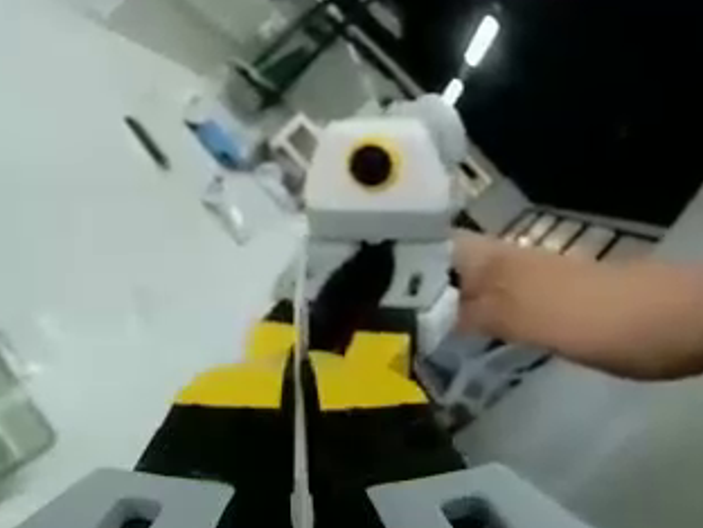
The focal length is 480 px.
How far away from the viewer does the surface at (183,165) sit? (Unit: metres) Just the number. 0.809
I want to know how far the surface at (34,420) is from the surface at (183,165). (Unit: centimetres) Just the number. 66.6
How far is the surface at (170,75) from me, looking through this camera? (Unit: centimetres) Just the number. 116.5
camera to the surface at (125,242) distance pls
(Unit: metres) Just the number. 0.492
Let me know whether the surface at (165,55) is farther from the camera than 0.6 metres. Yep
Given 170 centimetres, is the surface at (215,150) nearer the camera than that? Yep
